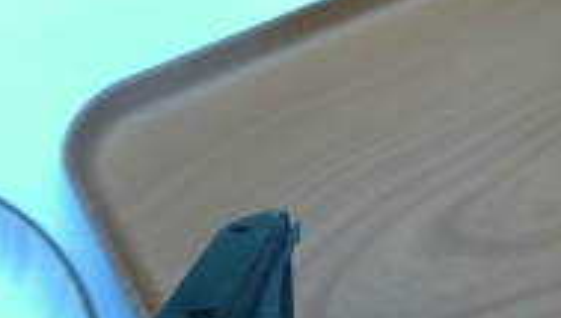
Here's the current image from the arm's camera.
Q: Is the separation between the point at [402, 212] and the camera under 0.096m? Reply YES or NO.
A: NO
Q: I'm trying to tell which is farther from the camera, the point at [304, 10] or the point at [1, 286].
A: point at [304, 10]
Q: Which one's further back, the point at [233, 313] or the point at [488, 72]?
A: point at [488, 72]
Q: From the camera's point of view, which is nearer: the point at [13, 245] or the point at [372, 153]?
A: point at [13, 245]
